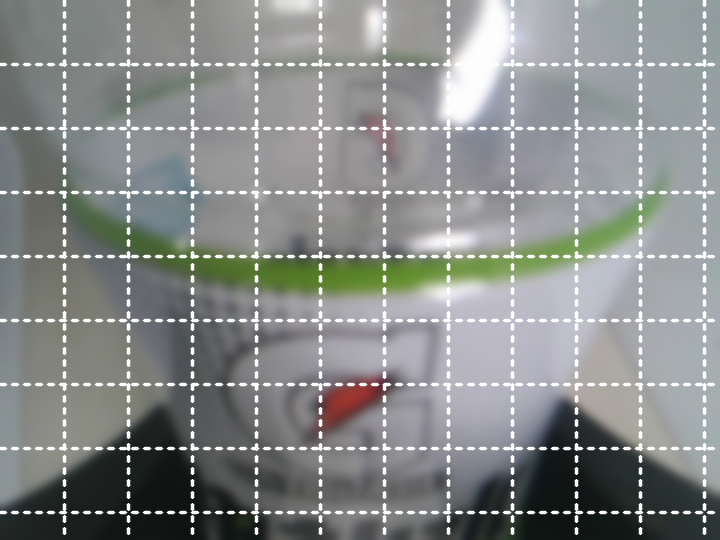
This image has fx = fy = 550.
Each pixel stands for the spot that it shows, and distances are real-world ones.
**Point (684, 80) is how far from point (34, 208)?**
roughly 26.0 centimeters

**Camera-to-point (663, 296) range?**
roughly 26.7 centimeters

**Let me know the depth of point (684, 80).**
roughly 24.0 centimeters

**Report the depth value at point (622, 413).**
roughly 27.8 centimeters

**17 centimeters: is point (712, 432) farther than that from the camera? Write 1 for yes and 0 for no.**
1

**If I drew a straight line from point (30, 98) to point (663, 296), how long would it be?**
roughly 28.2 centimeters

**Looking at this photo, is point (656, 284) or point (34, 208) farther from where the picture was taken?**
point (656, 284)

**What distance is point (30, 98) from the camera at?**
roughly 20.3 centimeters

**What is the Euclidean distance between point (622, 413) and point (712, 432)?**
roughly 3.8 centimeters

